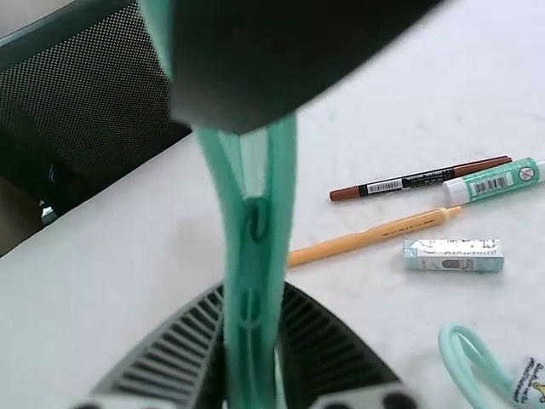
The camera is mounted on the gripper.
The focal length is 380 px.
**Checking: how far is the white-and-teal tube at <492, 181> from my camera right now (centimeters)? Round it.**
About 27 centimeters

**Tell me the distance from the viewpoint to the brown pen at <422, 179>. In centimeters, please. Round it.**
About 31 centimeters

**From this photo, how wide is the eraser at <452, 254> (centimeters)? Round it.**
About 2 centimeters

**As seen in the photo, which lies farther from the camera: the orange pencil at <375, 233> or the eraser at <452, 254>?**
The orange pencil

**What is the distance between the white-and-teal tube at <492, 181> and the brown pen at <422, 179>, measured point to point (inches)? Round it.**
About 2 inches

